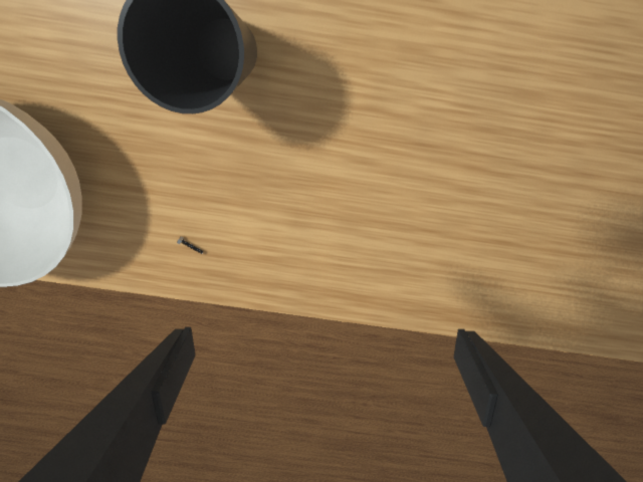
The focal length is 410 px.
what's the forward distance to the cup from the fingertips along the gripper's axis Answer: 9.5in
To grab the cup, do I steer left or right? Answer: Left
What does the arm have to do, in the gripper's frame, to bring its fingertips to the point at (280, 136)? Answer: 1.6in to the left, then 0.8in up, then 10.6in forward
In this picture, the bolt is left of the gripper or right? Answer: Left
